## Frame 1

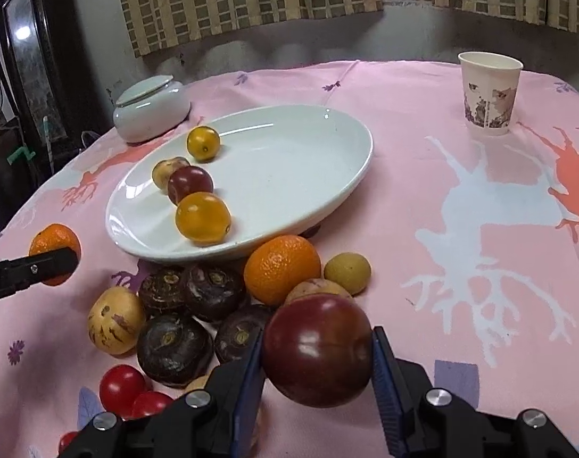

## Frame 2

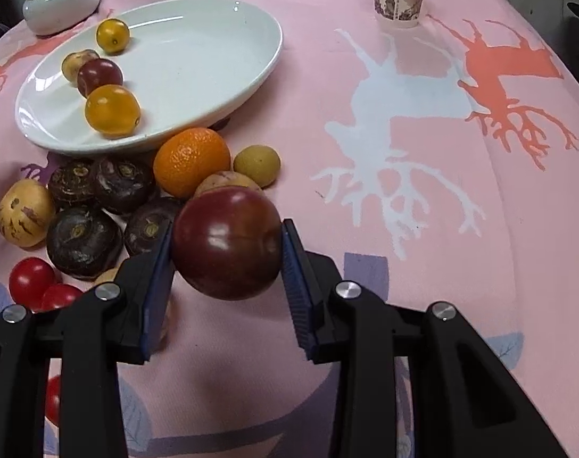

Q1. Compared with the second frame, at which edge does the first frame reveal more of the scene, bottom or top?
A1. top

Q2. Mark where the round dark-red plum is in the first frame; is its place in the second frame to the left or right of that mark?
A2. left

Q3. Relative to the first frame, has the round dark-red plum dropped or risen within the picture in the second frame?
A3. risen

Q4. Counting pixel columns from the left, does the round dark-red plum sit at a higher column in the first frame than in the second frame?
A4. yes

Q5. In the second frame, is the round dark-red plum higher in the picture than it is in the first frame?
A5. yes

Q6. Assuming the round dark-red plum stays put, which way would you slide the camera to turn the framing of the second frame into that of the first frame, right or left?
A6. left

